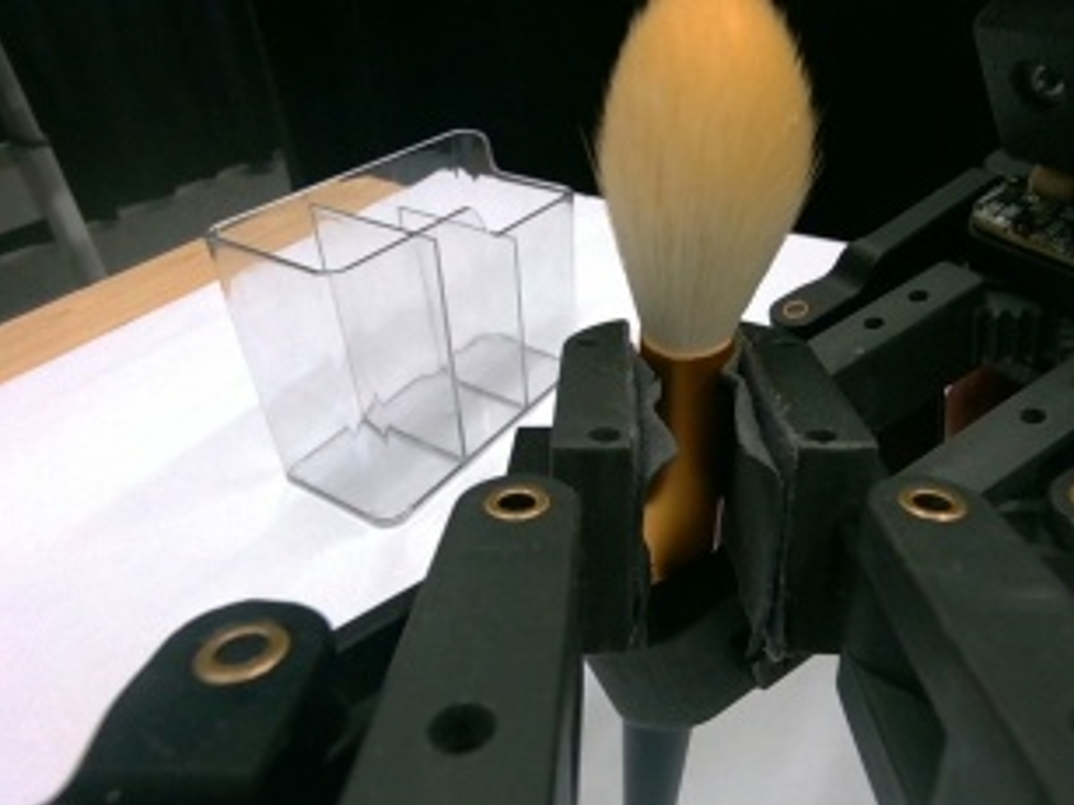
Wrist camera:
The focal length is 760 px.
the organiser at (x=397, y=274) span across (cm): 12.9
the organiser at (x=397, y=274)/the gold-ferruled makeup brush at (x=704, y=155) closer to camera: gold-ferruled makeup brush
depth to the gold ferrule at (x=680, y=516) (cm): 10.0
